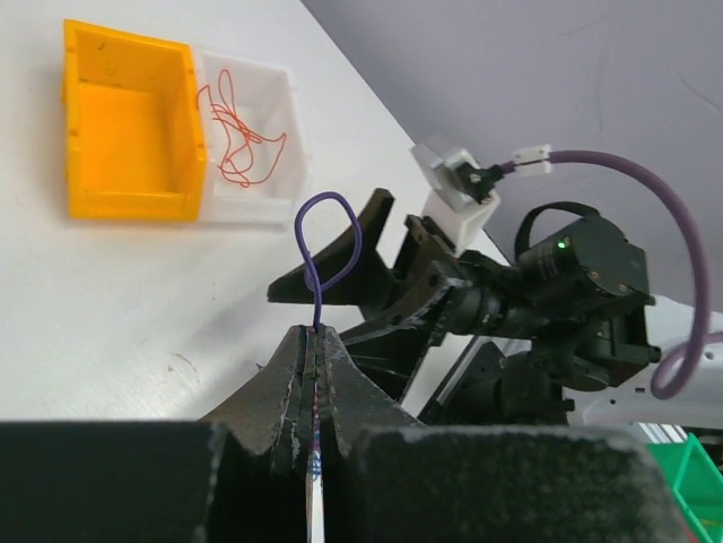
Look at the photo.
Which has the larger distance to the camera, the surface at x=34, y=371 or the surface at x=185, y=454?
=> The surface at x=34, y=371
Of the two, the surface at x=23, y=145 and the surface at x=493, y=415, which is closest to the camera?
=> The surface at x=23, y=145
what's the real distance the surface at x=34, y=371 to the surface at x=23, y=145
[inches] Round it.
=> 9 inches
